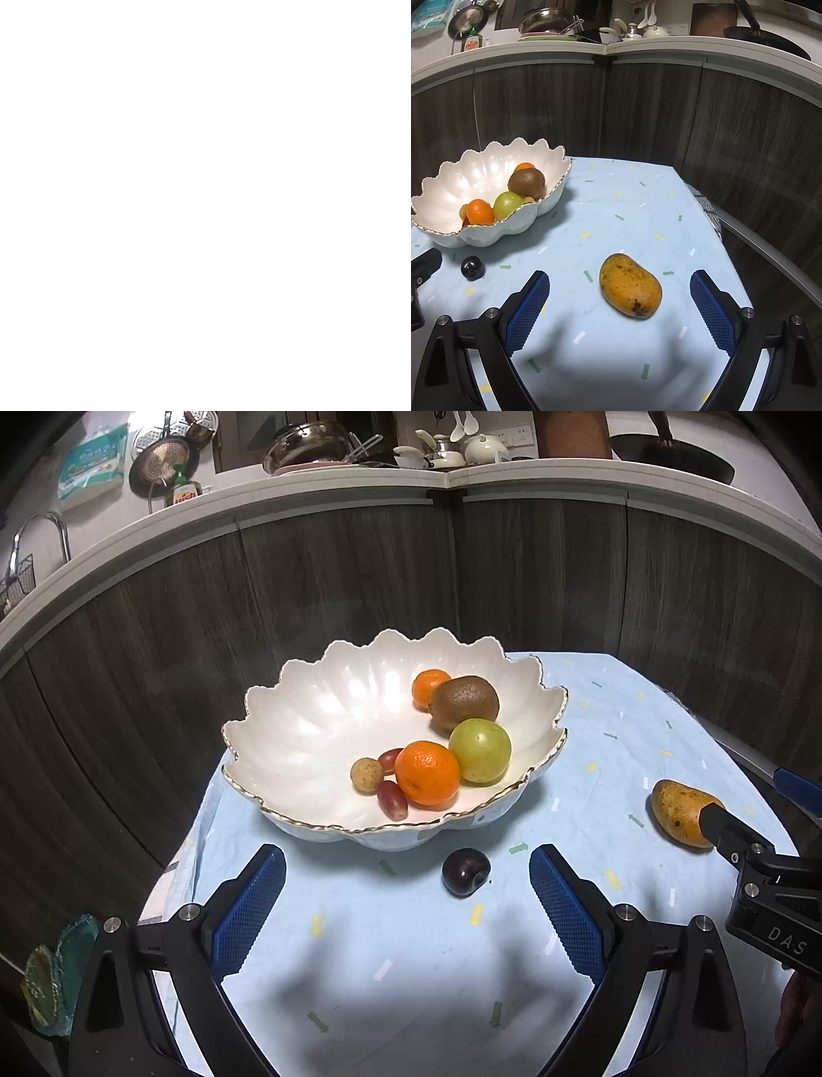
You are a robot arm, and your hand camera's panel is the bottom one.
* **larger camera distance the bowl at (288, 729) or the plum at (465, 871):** The bowl
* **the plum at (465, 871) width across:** 0.030 m
